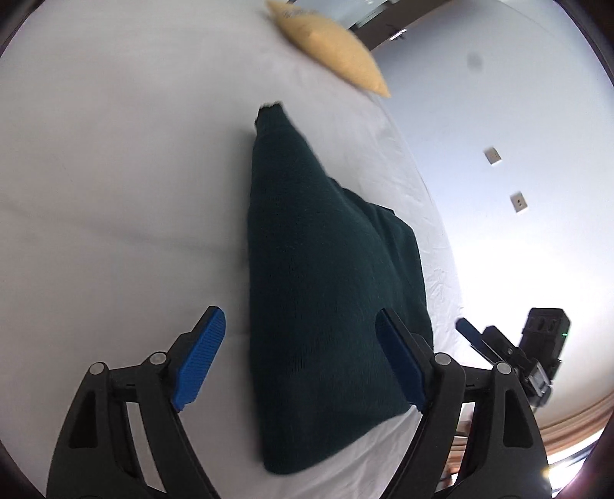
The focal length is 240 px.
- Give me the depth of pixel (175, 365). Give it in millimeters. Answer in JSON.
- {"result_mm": 65}
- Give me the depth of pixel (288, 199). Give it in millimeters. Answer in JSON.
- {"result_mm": 168}
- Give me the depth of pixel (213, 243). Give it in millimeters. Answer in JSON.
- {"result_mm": 168}
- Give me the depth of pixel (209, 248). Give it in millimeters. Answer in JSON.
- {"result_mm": 164}
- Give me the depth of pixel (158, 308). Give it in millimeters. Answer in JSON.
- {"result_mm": 127}
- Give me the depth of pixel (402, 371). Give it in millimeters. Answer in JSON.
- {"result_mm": 74}
